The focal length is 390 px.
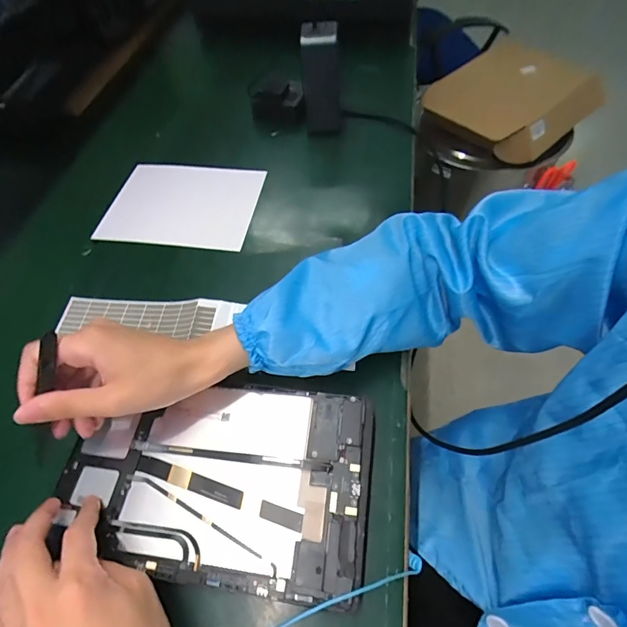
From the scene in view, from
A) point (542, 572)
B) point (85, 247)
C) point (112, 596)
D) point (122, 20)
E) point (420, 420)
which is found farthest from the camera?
point (420, 420)

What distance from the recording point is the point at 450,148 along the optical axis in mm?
985

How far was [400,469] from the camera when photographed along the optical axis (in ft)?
1.090

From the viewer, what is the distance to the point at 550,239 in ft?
0.905

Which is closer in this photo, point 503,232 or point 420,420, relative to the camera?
point 503,232

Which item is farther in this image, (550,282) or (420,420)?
(420,420)

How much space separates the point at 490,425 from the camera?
20.62 inches

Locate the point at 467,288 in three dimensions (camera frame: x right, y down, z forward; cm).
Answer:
(12.5, -2.0, 31.4)

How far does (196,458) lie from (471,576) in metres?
0.293

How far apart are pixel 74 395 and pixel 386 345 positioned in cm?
24.6

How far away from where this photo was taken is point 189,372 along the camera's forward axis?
304mm

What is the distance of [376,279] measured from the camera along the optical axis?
1.095 ft

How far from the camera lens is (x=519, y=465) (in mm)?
325

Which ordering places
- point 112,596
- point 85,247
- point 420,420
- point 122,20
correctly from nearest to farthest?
point 112,596 → point 85,247 → point 122,20 → point 420,420

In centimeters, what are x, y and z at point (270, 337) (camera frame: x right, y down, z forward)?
(-3.5, 1.9, 31.3)

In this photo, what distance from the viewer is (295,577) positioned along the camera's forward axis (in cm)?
26.7

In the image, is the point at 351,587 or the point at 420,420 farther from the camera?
the point at 420,420

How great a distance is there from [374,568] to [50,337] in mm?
287

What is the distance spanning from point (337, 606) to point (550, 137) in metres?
1.052

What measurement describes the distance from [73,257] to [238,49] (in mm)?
592

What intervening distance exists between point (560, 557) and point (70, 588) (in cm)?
32.6

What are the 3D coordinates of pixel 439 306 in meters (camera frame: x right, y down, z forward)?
(0.118, -0.007, 0.366)

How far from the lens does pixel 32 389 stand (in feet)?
0.900
